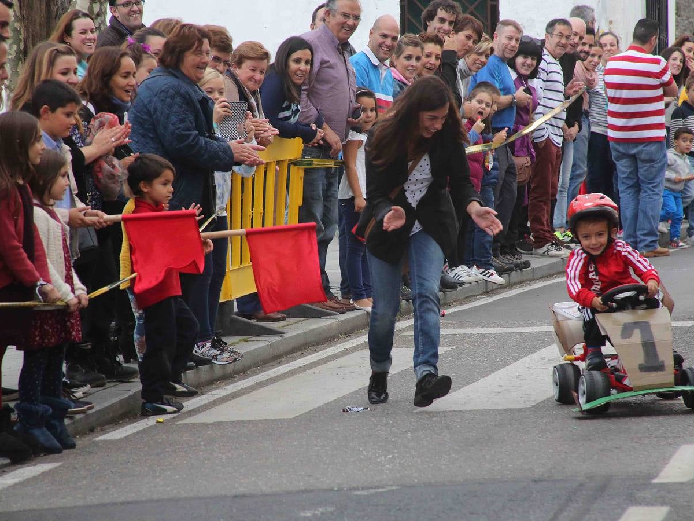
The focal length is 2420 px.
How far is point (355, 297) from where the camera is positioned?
68.5ft

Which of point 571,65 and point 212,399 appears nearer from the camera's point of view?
point 212,399

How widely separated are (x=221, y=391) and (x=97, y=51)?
2328 mm

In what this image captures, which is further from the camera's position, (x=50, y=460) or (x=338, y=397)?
(x=338, y=397)

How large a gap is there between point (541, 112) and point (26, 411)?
15.4 m

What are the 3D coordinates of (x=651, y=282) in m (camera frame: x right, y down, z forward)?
(1.62, 0.12, 12.88)

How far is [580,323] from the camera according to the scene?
44.4 ft

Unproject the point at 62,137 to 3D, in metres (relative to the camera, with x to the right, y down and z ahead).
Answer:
(-1.61, -0.69, 13.71)

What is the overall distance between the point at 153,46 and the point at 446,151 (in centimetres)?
526

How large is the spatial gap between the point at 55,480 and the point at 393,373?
5.04m

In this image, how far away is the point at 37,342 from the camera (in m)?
12.1

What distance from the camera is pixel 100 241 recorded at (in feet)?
48.4

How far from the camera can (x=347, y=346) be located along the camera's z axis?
61.2 ft

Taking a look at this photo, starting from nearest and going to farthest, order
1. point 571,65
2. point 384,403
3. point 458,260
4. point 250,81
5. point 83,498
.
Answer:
point 83,498 → point 384,403 → point 250,81 → point 458,260 → point 571,65

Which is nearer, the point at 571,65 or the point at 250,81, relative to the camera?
the point at 250,81

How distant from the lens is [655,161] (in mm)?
27511

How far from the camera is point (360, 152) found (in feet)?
69.9

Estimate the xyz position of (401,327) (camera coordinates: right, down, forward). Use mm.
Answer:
(460, 562, 20404)

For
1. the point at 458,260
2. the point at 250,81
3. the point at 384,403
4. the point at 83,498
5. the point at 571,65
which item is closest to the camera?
the point at 83,498

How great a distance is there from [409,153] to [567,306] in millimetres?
1267

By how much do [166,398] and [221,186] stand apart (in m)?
3.12

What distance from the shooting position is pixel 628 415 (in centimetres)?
1260

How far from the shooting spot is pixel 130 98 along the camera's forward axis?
15602 millimetres
